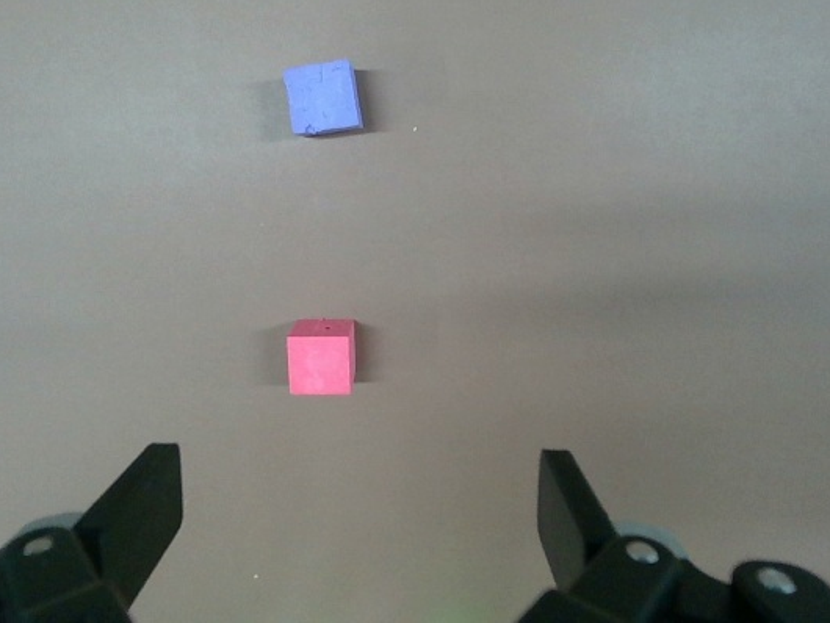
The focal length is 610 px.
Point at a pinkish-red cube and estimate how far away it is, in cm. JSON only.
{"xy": [320, 345], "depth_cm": 59.5}
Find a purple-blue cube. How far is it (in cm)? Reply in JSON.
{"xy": [320, 90], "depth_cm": 54.4}
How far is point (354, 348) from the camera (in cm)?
63.6
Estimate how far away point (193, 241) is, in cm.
62.6
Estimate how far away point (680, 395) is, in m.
0.651
